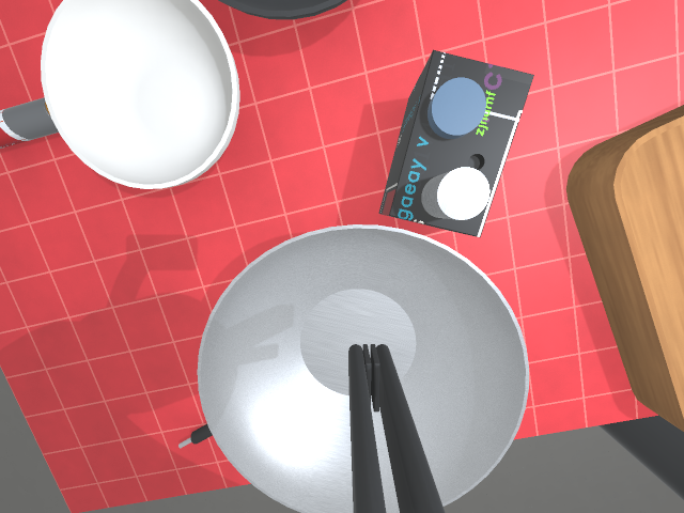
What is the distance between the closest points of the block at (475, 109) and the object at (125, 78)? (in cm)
10
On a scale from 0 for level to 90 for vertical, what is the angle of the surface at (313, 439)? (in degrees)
40
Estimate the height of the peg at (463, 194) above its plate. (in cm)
3
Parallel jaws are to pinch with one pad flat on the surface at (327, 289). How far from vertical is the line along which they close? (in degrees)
28
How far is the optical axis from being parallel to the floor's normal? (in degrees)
10
